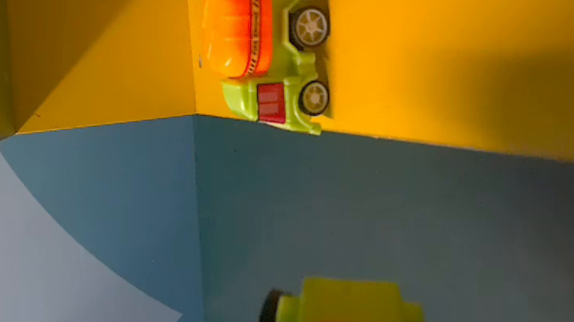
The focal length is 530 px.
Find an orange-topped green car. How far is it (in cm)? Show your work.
Pixel: (263, 23)
Edges: (200, 50), (315, 58)
Size in pixels = √((315 − 200)² + (58 − 50)²) = 115 px
True size ≈ 3.7 cm
Depth = focal length × true size ÷ size in pixels = 530 × 3.7 ÷ 115 = 17.1 cm
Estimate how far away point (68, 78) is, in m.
0.370
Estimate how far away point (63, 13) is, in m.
0.369
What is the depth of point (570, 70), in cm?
8.9
